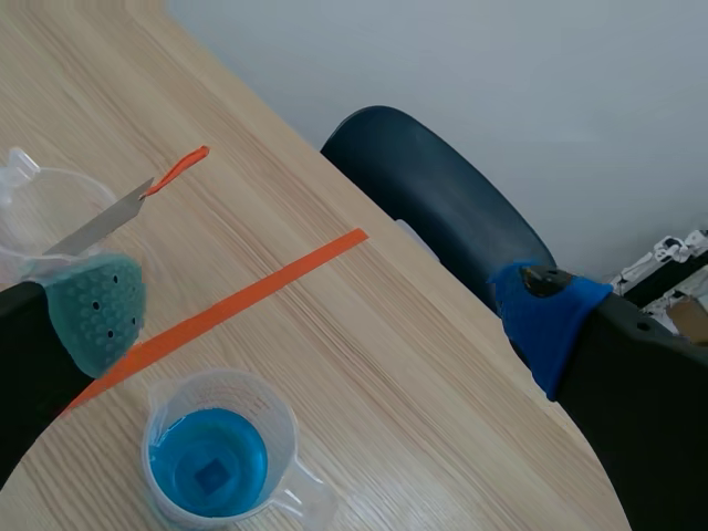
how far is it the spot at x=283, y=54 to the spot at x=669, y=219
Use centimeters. roughly 140.8 centimeters
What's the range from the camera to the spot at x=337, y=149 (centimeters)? Depth: 71.4 centimeters.
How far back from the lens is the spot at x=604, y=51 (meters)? Looks like 1.107 meters.
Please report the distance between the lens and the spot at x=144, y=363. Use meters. I'd say 0.356 meters.
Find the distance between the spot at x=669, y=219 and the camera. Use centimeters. Estimated at 151.4 centimeters.
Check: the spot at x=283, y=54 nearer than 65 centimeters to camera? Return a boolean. False
